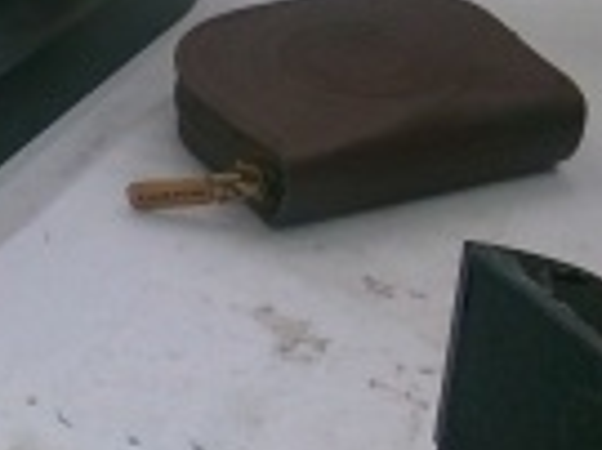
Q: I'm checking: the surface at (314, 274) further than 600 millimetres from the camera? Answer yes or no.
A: no
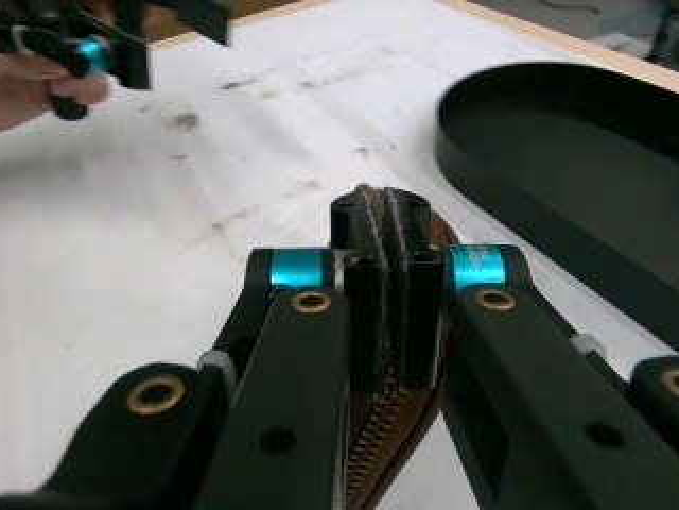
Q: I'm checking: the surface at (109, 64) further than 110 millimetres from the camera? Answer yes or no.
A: yes
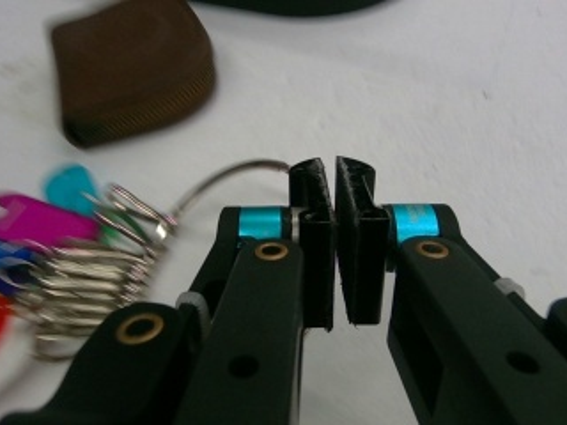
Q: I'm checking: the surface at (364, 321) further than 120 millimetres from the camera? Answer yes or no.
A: no
